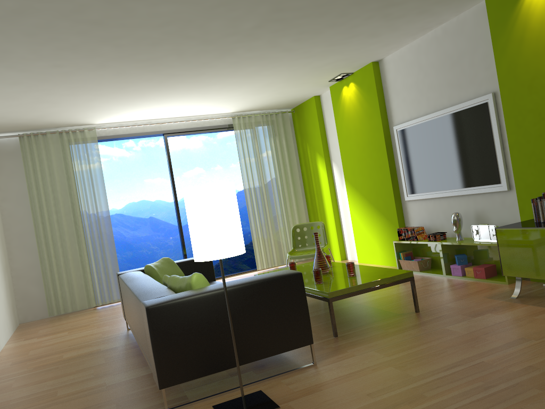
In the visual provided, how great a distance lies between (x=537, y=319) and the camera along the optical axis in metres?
3.25

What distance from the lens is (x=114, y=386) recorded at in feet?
10.9

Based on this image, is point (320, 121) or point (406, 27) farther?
point (320, 121)

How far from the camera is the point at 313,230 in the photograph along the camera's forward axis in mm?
6089

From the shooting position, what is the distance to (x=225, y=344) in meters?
2.84

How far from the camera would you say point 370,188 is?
6.40 m

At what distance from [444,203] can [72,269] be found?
505 centimetres

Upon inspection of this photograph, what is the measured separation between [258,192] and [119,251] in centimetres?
664

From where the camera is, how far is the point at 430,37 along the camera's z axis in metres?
5.11

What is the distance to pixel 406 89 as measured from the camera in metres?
5.59

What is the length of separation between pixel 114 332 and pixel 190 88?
297 centimetres

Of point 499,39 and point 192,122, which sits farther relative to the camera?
point 192,122

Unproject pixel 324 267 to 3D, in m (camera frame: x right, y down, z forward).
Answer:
(0.49, 0.59, 4.40)

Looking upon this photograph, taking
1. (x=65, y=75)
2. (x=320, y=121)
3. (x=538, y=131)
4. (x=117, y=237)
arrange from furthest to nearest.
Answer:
(x=117, y=237)
(x=320, y=121)
(x=65, y=75)
(x=538, y=131)

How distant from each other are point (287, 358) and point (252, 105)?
4846 millimetres

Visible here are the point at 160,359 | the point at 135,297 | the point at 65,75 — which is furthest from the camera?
the point at 65,75

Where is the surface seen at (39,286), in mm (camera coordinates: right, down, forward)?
(-3283, 1157, 6639)

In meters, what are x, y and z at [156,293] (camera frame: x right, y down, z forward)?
(-0.76, 0.59, 3.11)

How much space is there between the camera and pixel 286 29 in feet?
14.2

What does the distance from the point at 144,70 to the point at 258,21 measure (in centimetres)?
143

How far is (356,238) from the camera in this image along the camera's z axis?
22.7ft

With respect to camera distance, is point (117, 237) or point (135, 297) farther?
point (117, 237)

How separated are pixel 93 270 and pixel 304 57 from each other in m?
4.19
